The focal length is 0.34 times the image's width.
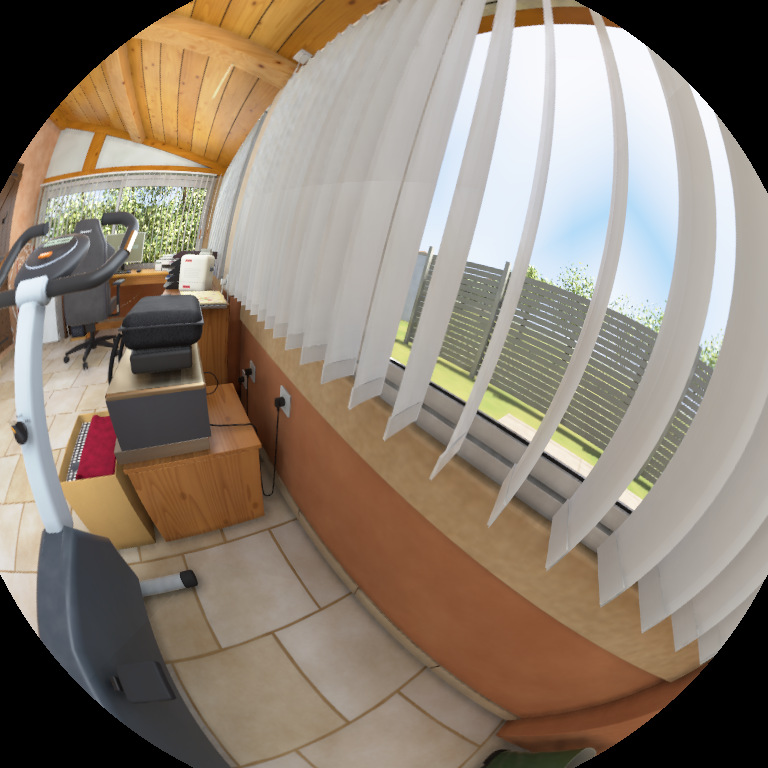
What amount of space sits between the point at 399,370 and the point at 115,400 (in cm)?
70.6

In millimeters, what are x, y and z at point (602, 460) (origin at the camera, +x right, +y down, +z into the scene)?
(223, 78, 189)

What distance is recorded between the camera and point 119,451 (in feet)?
1.41

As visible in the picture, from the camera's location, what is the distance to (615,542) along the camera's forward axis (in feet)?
0.53

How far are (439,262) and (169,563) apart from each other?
1.17 meters

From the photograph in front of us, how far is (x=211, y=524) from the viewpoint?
0.73 m

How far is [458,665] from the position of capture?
385mm

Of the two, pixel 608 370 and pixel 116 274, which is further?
pixel 608 370

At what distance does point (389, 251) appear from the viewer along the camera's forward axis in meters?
0.29

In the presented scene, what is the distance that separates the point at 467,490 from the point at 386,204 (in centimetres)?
46.9

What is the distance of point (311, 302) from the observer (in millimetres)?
429

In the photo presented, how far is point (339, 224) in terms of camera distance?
39.3cm

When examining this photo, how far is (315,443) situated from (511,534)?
0.57m

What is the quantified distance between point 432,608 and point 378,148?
90.9cm

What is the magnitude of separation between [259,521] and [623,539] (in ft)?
3.69

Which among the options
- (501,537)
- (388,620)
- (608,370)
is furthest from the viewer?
(608,370)

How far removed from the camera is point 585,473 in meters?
1.74

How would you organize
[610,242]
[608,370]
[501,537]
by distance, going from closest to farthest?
[610,242]
[501,537]
[608,370]

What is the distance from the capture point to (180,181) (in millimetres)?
1883

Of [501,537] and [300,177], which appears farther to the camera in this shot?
[300,177]

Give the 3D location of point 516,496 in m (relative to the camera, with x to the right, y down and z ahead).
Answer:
(0.192, 0.163, 0.317)

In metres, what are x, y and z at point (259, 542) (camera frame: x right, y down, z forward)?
(-0.480, 0.612, 0.786)

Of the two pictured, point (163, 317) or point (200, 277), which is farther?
point (200, 277)
